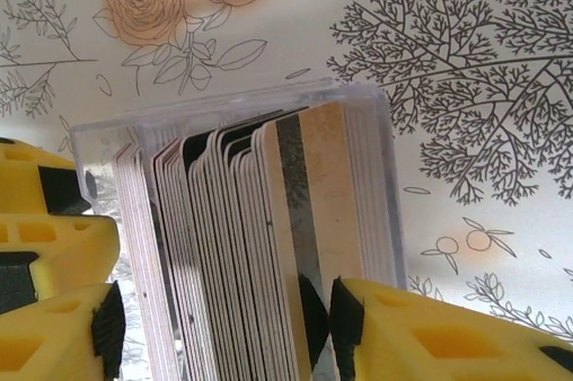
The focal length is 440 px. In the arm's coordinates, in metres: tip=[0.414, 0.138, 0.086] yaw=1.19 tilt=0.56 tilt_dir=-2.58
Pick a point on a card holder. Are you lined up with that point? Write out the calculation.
Card holder: at (247, 198)
Spot straight below the gripper: (232, 296)
Offset right in the picture ≈ 0.004 m
Offset up in the picture ≈ 0.022 m
Picture right, in the arm's axes = (cos(yaw), sin(yaw)) = (cos(1.19), sin(1.19)) = (0.372, 0.928)
Picture up, in the arm's axes = (-sin(yaw), cos(yaw)) = (-0.928, 0.372)
Move = offset right * picture right + offset up * picture up = 0.004 * (0.372, 0.928) + 0.022 * (-0.928, 0.372) = (-0.019, 0.012) m
New position = tip + move = (0.414, 0.138) + (-0.019, 0.012) = (0.395, 0.150) m
Length of the move = sqrt((-0.019)^2 + 0.012^2) = 0.022 m
Lined up (within 0.02 m)? 0.022 >= 0.02, so no
